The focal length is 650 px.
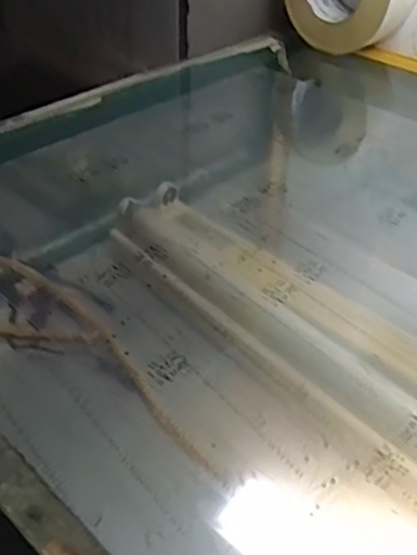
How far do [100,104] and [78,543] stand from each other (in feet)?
1.695

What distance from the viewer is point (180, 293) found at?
414 mm

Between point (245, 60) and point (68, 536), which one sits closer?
point (68, 536)

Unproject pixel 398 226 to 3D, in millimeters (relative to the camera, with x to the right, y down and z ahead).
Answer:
(142, -38, 495)

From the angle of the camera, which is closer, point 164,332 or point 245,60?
point 164,332

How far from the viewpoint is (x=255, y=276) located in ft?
1.433

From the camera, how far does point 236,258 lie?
44.9 centimetres

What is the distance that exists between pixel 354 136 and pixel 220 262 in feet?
1.432

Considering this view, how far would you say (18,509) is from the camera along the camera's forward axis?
30.1cm

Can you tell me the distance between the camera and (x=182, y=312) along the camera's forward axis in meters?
0.408

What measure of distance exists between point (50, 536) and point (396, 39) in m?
0.673

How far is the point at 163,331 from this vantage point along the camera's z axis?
0.413m

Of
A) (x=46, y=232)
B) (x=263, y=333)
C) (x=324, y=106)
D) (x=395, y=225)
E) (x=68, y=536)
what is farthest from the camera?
(x=324, y=106)

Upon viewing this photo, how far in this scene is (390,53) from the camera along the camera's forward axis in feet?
2.550

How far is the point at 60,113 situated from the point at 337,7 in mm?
360

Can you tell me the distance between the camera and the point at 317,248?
1.500ft

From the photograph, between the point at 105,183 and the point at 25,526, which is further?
the point at 105,183

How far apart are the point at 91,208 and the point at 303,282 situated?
452 mm

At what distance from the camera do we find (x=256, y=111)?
883mm

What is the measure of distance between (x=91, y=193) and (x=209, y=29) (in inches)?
17.01

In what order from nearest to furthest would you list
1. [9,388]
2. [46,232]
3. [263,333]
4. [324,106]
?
[263,333] < [9,388] < [46,232] < [324,106]

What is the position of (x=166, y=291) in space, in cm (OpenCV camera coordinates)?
(-2.8, 0.9, 42.5)

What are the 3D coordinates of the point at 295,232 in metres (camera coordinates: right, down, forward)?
(0.062, -0.032, 0.468)
